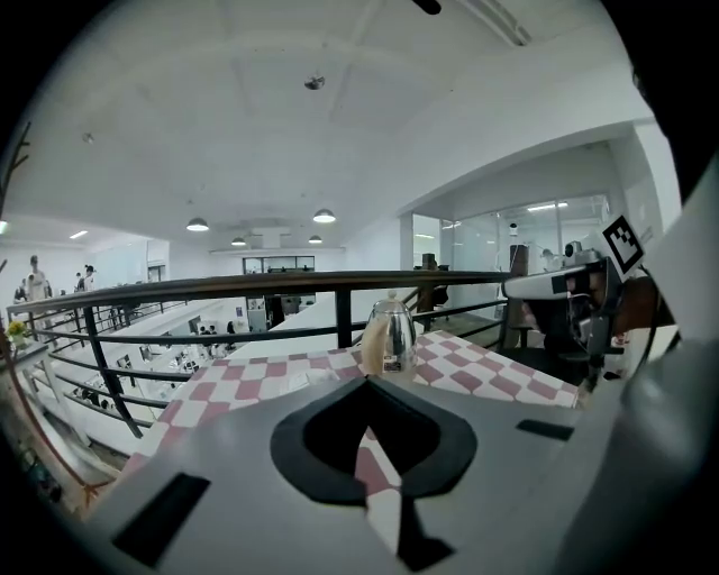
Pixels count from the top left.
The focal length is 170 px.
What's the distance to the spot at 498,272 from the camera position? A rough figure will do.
Approx. 1.0m
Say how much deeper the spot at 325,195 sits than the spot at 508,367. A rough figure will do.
Approx. 3.9m
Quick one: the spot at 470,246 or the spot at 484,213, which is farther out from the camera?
The spot at 470,246
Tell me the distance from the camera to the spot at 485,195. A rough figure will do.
Approx. 2.6m
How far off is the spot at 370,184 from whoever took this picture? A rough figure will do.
Approx. 3.6m
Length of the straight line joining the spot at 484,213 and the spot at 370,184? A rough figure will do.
Approx. 2.8m
